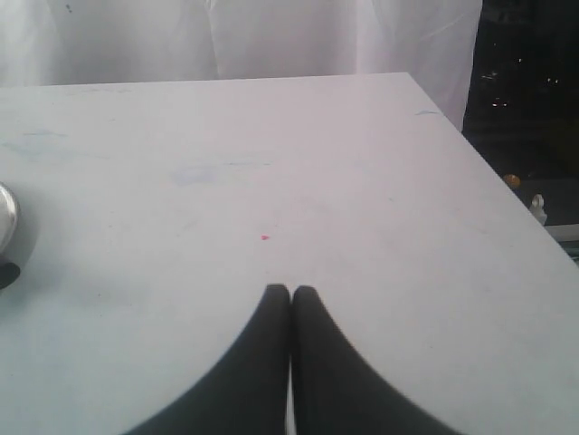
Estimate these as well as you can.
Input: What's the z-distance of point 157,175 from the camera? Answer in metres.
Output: Estimated at 0.485 m.
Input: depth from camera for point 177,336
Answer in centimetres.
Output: I'd estimate 31.8 cm.
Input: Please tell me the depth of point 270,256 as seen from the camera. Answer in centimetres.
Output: I'd say 38.1 cm.
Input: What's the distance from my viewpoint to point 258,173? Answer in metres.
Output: It's about 0.486 m away.
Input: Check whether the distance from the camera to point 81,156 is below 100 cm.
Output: yes
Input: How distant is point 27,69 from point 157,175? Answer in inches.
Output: About 15.7 in, straight-line.
